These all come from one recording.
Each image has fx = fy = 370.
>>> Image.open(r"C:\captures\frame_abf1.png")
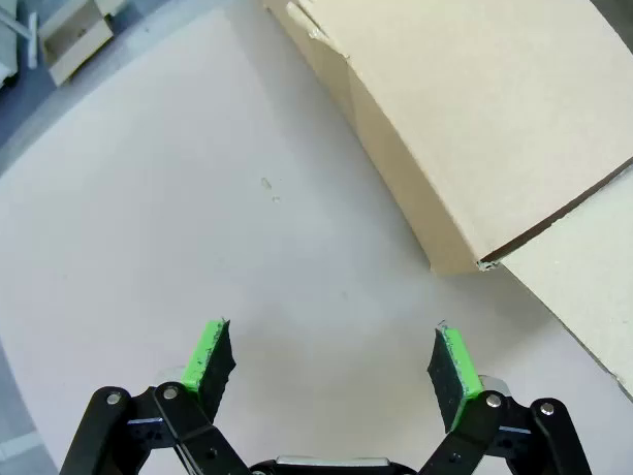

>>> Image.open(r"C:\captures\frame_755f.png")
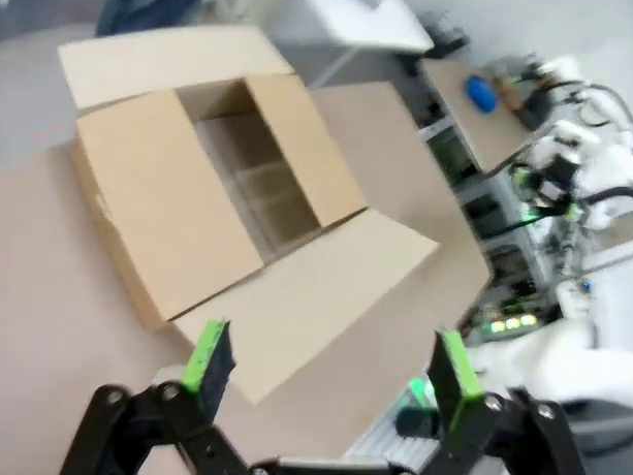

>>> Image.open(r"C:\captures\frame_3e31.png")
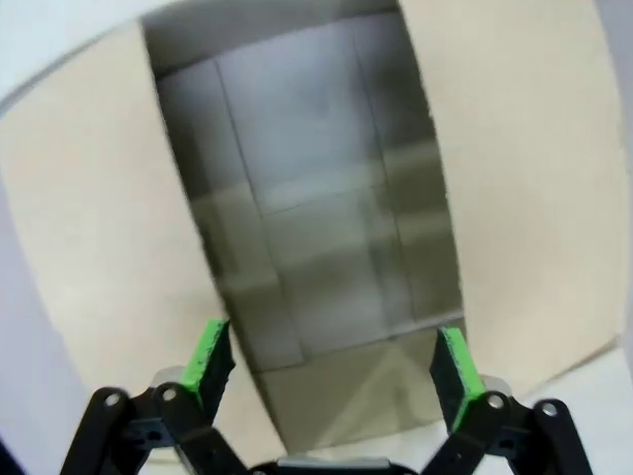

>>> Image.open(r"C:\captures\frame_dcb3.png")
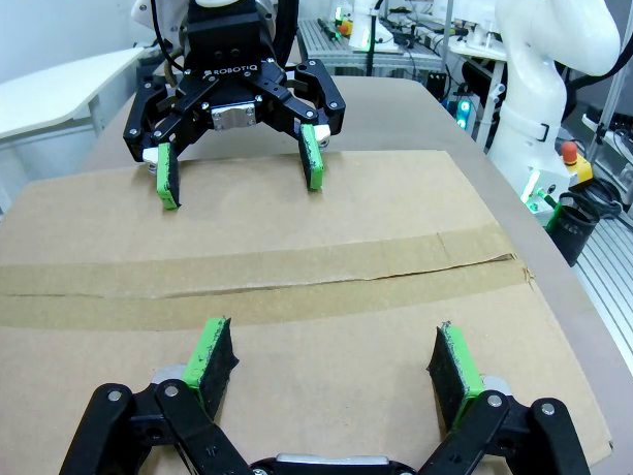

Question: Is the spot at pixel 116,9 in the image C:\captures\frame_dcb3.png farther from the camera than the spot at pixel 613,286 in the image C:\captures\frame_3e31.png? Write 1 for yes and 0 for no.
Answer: 1

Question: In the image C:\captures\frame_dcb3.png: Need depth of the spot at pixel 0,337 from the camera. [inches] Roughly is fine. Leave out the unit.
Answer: 6

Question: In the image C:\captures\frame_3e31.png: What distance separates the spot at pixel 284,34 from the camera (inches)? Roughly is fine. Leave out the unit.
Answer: 10

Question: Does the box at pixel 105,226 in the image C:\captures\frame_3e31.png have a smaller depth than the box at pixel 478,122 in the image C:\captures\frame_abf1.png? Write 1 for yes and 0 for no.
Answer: 0

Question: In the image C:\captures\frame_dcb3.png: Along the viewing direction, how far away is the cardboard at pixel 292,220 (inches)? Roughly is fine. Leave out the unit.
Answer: 9

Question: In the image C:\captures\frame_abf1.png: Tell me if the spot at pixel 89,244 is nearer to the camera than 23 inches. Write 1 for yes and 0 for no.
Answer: 1

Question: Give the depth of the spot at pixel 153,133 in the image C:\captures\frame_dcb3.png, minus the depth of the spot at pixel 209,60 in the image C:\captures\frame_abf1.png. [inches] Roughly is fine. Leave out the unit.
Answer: -2

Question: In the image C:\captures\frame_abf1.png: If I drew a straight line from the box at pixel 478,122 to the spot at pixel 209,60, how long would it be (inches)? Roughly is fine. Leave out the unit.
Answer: 9

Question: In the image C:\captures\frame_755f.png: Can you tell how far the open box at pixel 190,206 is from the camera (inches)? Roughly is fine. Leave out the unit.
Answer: 16

